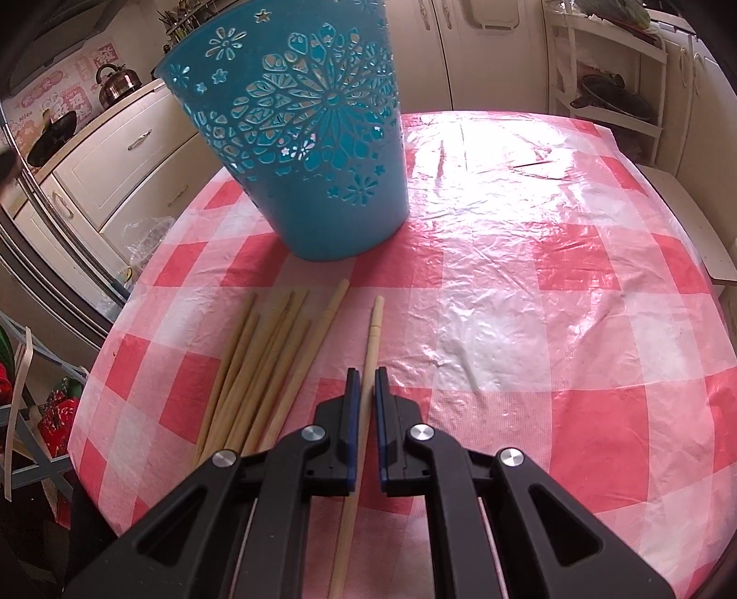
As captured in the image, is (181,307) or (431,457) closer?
(431,457)

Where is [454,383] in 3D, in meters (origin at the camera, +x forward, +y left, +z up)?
(0.120, -0.039, -0.038)

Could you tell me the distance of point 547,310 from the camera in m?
0.13

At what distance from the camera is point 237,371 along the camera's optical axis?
0.15 meters

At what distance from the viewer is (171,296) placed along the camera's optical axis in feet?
0.71

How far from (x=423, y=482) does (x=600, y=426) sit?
0.297ft

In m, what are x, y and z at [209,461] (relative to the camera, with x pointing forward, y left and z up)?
(0.059, 0.043, -0.043)

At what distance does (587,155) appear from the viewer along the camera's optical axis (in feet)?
0.64

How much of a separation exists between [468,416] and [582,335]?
7.2 centimetres

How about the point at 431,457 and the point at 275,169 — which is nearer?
the point at 431,457

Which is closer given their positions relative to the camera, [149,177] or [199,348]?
[199,348]

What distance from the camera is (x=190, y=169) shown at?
3.447 feet

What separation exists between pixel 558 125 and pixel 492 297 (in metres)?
0.27

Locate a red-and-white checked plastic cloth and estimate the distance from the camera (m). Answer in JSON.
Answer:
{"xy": [531, 284], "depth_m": 0.138}

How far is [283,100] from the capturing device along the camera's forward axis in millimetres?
96

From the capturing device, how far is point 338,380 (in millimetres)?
135

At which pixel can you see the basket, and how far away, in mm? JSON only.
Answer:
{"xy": [303, 121], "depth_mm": 107}

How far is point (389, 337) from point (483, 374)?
50 mm

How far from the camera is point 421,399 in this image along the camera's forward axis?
120 mm
